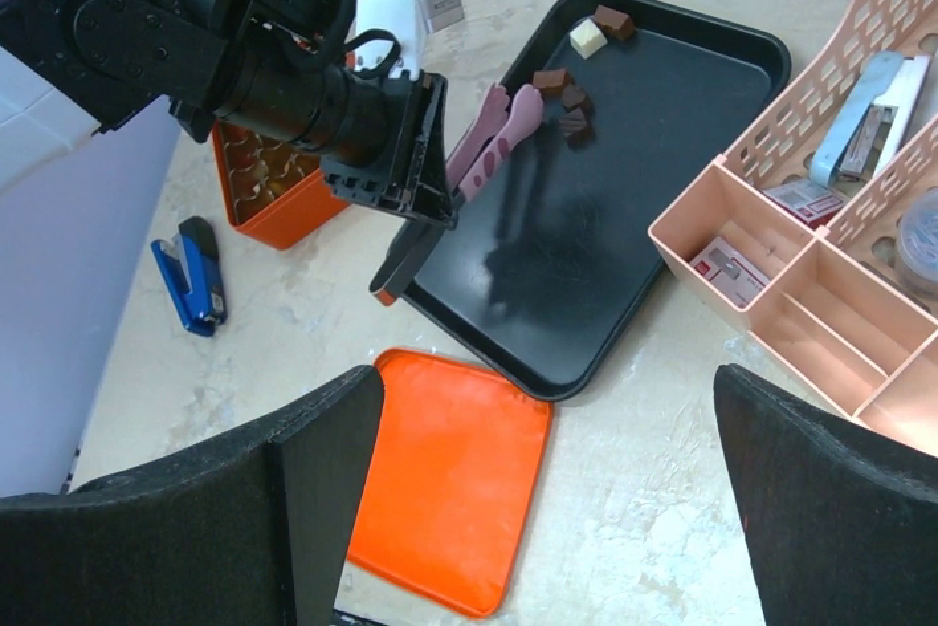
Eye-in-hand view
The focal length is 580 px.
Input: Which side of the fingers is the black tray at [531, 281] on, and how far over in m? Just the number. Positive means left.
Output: 0.017
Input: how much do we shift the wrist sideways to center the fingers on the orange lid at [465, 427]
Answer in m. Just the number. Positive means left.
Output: 0.072
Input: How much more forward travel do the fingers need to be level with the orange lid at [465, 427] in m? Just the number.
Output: 0.150
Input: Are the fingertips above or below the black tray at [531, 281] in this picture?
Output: below
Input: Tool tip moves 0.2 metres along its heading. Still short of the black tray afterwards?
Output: yes
